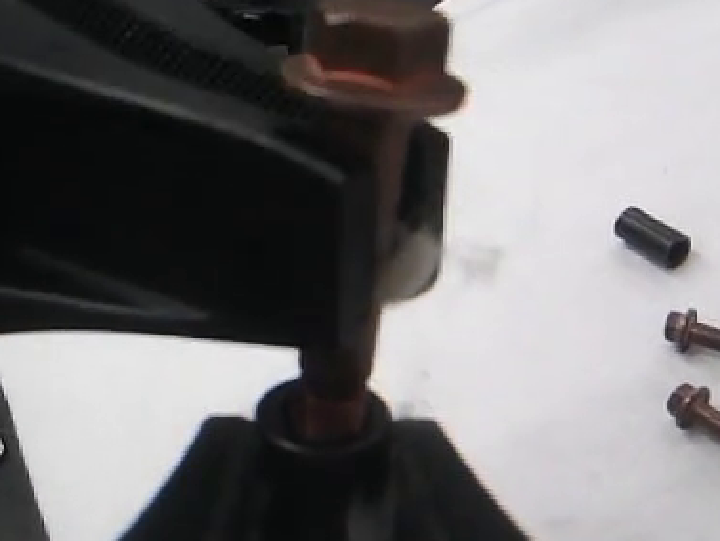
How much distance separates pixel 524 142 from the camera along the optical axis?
1.847 ft

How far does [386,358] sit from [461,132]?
0.577ft

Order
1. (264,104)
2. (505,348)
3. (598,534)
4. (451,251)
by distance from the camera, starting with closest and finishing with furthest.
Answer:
(264,104)
(598,534)
(505,348)
(451,251)

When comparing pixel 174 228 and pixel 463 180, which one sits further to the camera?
pixel 463 180

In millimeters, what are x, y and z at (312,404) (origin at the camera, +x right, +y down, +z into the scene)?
(-5, 15, 105)

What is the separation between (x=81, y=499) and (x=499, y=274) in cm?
25.3

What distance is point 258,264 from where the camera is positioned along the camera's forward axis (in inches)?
3.99

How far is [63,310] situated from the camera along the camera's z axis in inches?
4.50

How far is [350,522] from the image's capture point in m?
0.108

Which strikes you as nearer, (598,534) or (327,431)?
(327,431)

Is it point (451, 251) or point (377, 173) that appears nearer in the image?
point (377, 173)

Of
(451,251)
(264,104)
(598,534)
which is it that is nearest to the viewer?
(264,104)

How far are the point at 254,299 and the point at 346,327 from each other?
11 millimetres

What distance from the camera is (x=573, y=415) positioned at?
425mm

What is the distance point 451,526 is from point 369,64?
0.045m

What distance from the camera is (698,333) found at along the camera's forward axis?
0.416m

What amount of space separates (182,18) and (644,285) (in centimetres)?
36.8

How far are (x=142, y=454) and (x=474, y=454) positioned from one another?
18.7 cm

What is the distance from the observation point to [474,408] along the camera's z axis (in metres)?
0.446

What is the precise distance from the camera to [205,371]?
532 mm

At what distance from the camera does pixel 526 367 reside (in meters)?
0.451

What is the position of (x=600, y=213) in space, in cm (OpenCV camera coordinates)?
(12.7, -3.1, 50.0)

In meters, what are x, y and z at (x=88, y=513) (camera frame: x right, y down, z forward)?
(-0.142, 0.127, 0.493)
